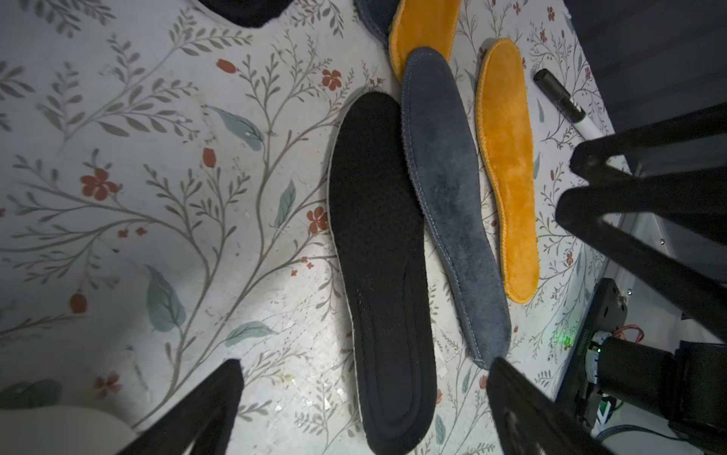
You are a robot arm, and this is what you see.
I want the one farther from the camera, the spot at 612,78 or the spot at 406,414. The spot at 612,78.
Assess if the spot at 607,197 is at a larger distance from the camera than the spot at 601,330. No.
Say the depth of the spot at 192,258. Answer in inches. 5.3 in.
Depth of the spot at 571,82 from the viewer in inches? 12.4 in.
Give the 3D distance separating the spot at 612,78 and the spot at 607,197. Answer in inches. 16.8 in.
